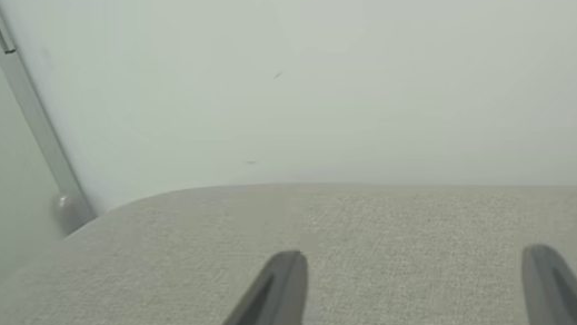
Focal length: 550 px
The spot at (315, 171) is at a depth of 69.4 cm.
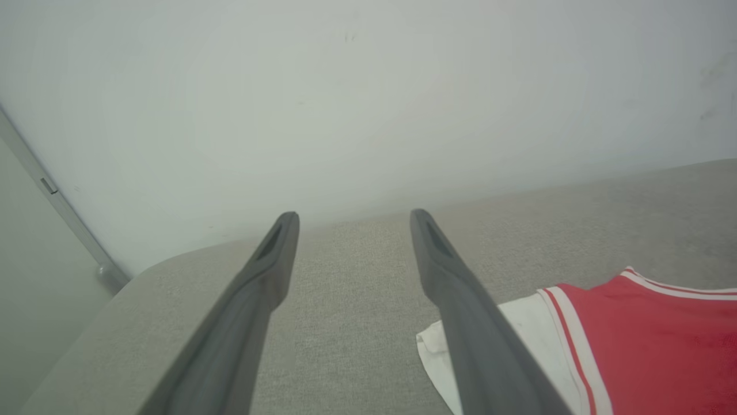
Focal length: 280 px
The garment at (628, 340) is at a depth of 20.4 cm.
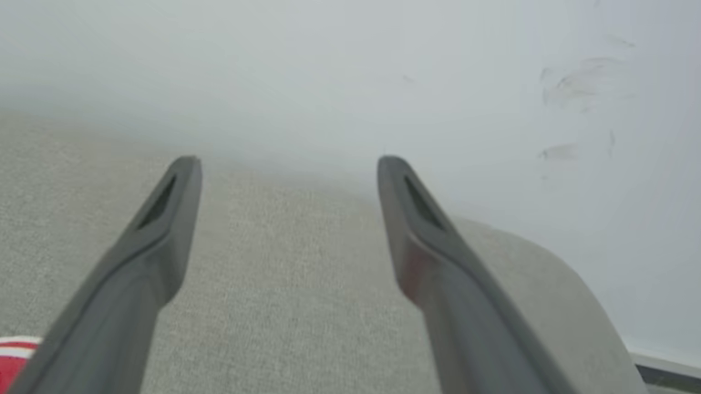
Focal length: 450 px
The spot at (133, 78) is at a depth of 55.8 cm.
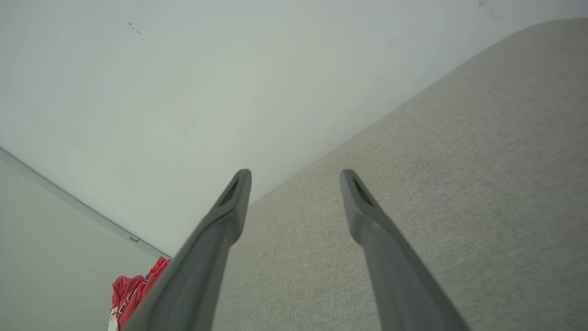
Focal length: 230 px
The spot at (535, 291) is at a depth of 13.8 cm.
